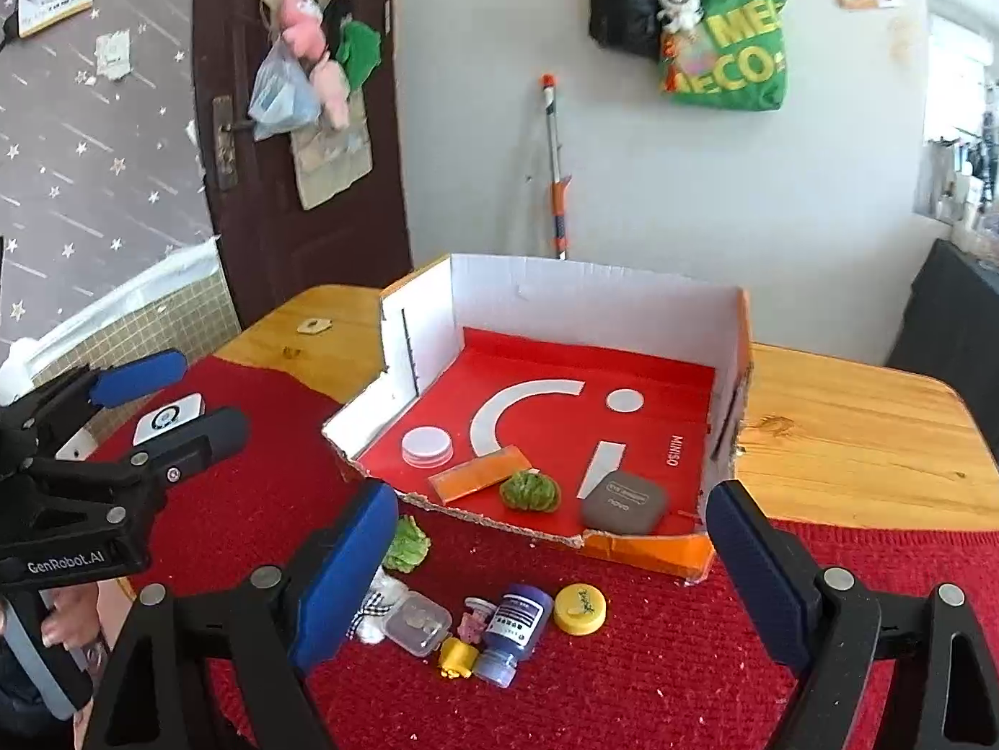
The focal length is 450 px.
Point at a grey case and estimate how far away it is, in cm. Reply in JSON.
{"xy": [623, 498], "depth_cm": 27.1}
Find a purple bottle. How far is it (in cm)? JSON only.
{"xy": [517, 630], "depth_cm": 19.8}
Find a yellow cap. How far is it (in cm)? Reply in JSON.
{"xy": [580, 610], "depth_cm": 21.9}
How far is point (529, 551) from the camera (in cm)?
26.7
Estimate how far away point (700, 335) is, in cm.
37.2
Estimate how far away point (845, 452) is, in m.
0.327
